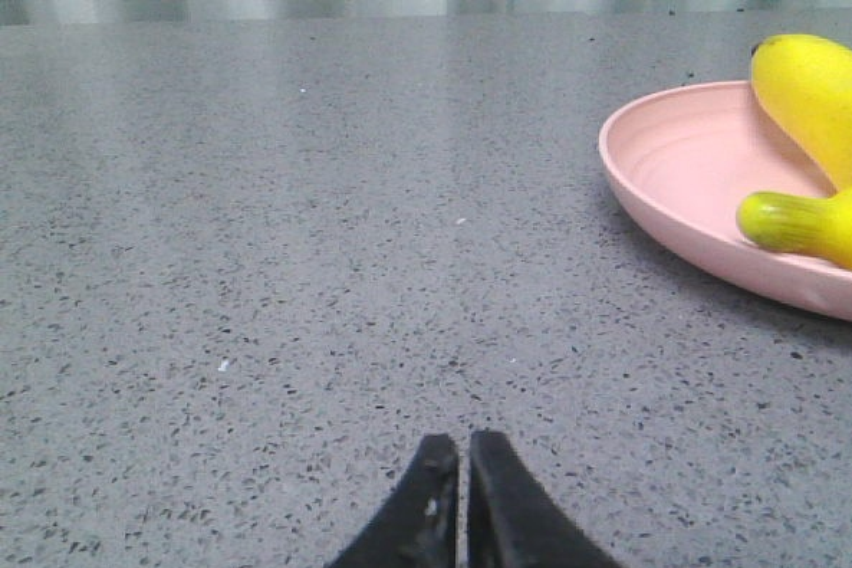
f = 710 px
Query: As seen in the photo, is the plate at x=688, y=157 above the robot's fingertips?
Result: yes
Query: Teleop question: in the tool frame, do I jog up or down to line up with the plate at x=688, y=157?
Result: up
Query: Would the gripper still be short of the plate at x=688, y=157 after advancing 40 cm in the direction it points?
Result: no
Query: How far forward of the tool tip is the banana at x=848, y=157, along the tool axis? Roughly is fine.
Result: 7 in
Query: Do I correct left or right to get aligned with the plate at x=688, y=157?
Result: right
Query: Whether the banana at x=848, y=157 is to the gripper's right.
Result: yes
